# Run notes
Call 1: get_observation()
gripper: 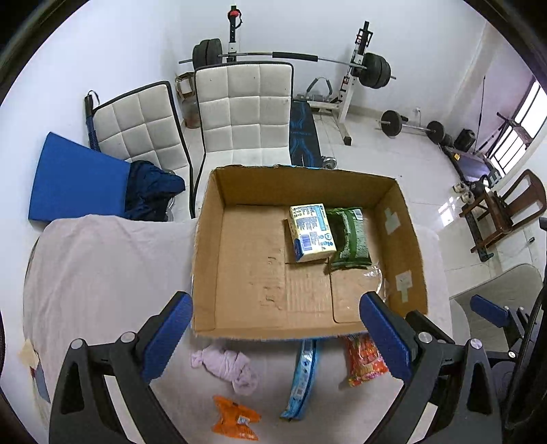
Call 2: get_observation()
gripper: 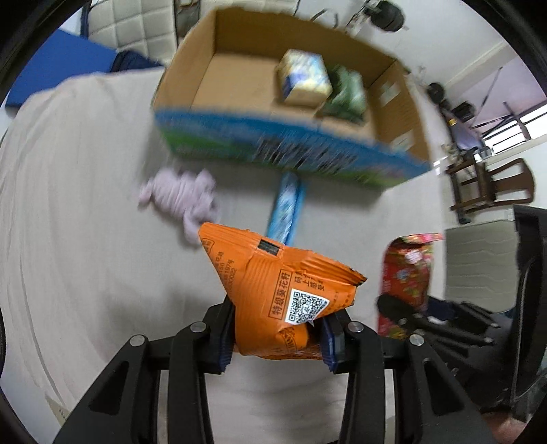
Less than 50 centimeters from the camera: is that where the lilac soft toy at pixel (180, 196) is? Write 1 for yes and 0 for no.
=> 1
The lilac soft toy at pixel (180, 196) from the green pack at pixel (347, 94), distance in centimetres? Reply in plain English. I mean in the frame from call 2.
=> Estimated: 28.6 centimeters.
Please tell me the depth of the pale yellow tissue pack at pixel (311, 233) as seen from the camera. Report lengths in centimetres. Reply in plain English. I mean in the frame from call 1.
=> Depth: 34.4 centimeters.
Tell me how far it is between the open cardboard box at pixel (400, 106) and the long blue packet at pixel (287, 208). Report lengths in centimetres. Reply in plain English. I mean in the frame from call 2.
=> 26.7 centimeters
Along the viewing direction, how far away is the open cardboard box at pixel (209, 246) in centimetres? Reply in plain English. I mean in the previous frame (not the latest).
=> Looks like 30.3 centimeters.
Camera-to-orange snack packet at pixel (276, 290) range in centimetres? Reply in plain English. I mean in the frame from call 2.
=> The depth is 7.7 centimeters.
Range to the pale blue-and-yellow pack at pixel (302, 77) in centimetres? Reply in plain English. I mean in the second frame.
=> I'd estimate 24.3 centimeters.
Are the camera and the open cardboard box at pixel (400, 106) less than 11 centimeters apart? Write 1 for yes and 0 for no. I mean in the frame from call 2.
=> 0
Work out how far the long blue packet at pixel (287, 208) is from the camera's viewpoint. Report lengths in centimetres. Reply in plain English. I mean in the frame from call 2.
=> Its depth is about 24.3 centimeters.
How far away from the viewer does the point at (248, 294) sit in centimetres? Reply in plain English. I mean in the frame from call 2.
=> 7.7 centimeters.
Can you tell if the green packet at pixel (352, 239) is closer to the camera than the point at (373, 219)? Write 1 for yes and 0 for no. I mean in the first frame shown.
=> 1
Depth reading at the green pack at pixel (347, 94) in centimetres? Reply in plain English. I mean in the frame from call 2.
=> The depth is 26.5 centimeters.
